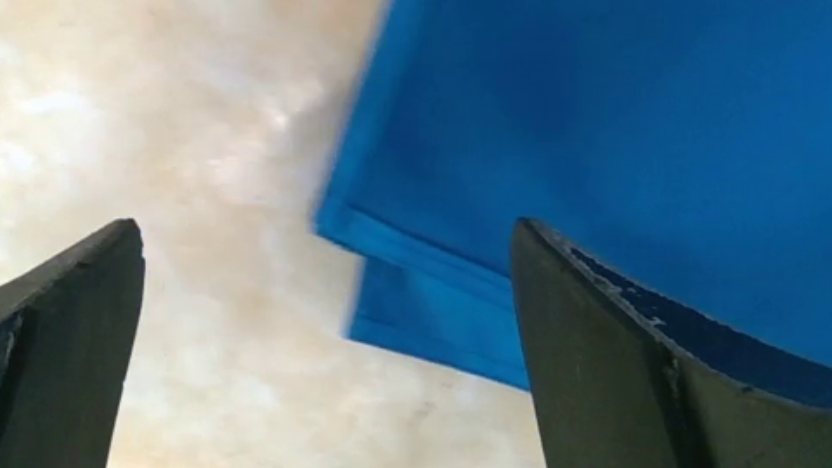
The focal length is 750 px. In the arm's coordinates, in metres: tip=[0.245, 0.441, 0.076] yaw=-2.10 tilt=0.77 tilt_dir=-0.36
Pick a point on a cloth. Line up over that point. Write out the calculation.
Cloth: at (725, 63)
Spot straight below the gripper: (361, 184)
Offset right in the picture ≈ 0.091 m
Offset up in the picture ≈ 0.033 m
Picture right, in the arm's axes = (cos(yaw), sin(yaw)) = (cos(-2.10), sin(-2.10)) = (-0.505, -0.863)
Picture up, in the arm's axes = (-sin(yaw), cos(yaw)) = (0.863, -0.505)
Move = offset right * picture right + offset up * picture up = 0.091 * (-0.505, -0.863) + 0.033 * (0.863, -0.505) = (-0.017, -0.095) m
New position = tip + move = (0.245, 0.441) + (-0.017, -0.095) = (0.228, 0.346) m
Distance to move = sqrt((-0.017)^2 + (-0.095)^2) = 0.097 m
Lined up before the move (within 0.02 m)? 0.097 >= 0.02, so no
